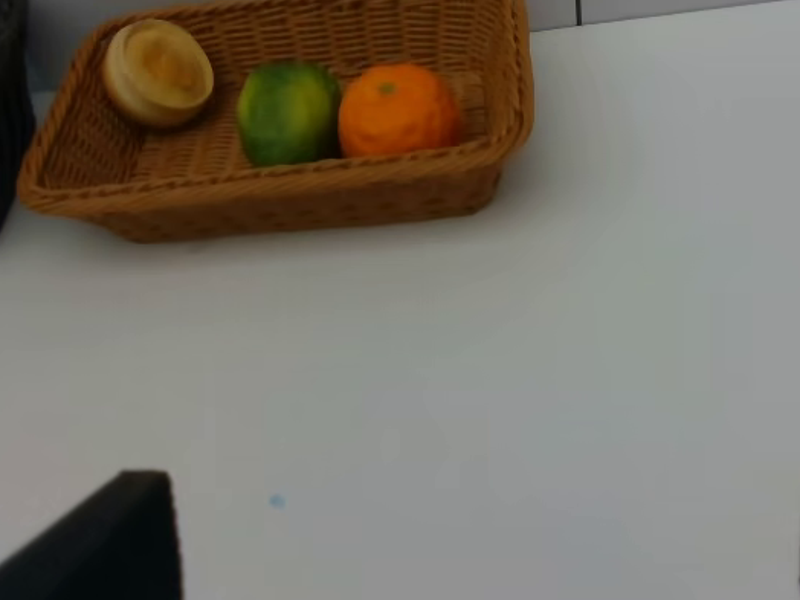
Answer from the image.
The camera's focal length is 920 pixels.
The actual distance between the green fruit near (x=287, y=107) and the orange near (x=400, y=109) is close to 6.9 centimetres.
Tip to tip, the tan basket near (x=148, y=185) measures about 30.1 centimetres.
The depth at the tan basket near (x=148, y=185) is 51.3 centimetres.
